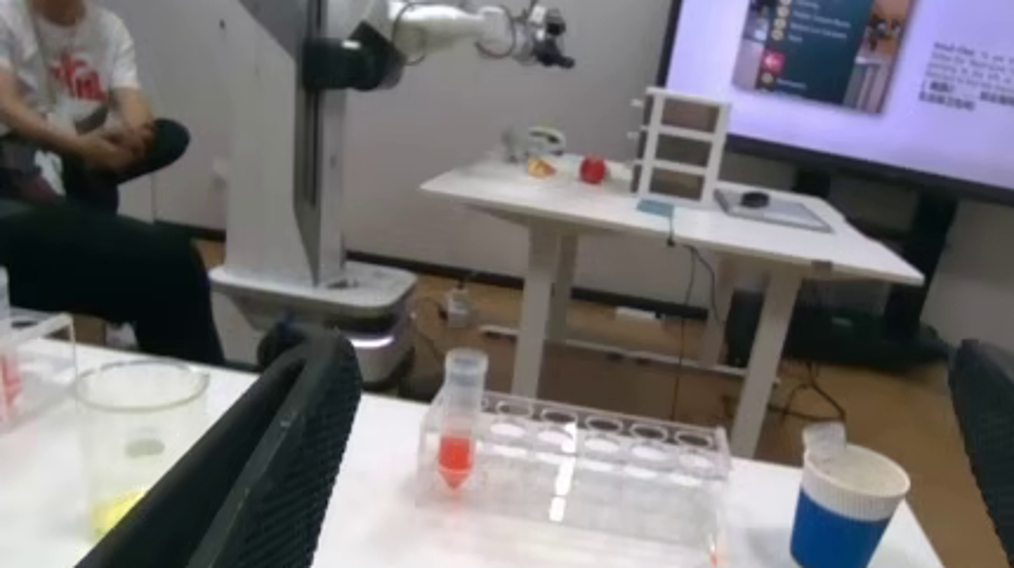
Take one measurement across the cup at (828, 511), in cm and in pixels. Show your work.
Physical size ≈ 6.5 cm
Edge pixels: (797, 506), (887, 521)
Size in pixels = √((887 − 797)² + (521 − 506)²) = 91 px
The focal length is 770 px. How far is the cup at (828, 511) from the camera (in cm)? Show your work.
Distance = focal length × physical size ÷ size in pixels = 770 × 6.5 ÷ 91 = 55.0 cm
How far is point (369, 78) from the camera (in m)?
2.125
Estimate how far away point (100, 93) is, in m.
2.333
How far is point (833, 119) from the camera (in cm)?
294.9
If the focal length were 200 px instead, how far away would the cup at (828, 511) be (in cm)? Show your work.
Distance = focal length × physical size ÷ size in pixels = 200 × 6.5 ÷ 91 = 14.3 cm
